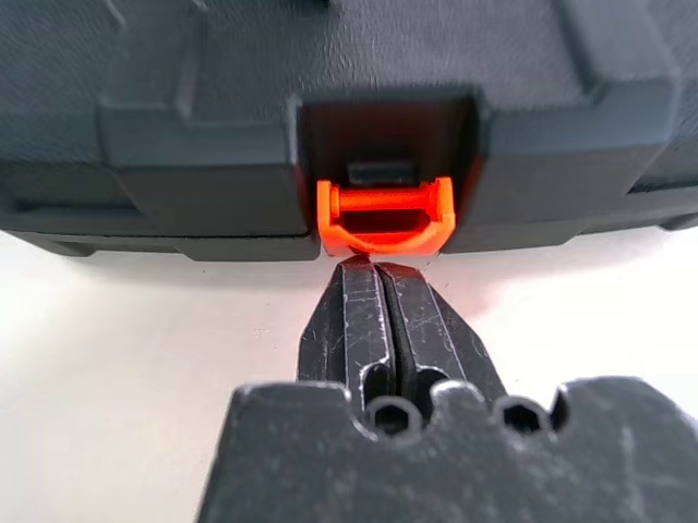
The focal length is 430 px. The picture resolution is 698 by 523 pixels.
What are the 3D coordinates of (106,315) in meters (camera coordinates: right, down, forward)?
(-0.075, 0.018, 0.134)

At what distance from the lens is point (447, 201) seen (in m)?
0.089

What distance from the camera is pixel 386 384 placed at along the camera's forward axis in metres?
0.063

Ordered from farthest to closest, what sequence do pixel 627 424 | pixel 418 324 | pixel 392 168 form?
pixel 392 168 → pixel 418 324 → pixel 627 424

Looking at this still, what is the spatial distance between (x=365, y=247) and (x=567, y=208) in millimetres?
47

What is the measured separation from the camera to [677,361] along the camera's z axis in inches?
4.77

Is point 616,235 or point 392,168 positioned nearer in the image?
point 392,168

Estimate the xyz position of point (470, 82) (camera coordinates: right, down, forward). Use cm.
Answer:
(2.2, -3.2, 7.9)

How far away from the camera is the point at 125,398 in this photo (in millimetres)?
125

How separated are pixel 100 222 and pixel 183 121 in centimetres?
3.9

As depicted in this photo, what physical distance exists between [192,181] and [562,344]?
0.350 feet

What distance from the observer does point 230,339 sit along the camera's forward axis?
12.9cm

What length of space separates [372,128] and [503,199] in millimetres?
32

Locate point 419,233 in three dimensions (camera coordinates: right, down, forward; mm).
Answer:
(15, -5, 90)

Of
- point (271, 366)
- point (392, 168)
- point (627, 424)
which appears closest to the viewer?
point (627, 424)

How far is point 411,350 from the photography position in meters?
0.064

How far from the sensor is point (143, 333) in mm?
131

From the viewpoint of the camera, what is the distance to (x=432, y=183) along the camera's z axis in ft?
0.307

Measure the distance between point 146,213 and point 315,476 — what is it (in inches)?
2.87

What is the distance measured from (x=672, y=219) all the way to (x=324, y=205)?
0.101 m

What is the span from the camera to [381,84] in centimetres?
7.9

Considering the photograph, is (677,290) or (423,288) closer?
(423,288)
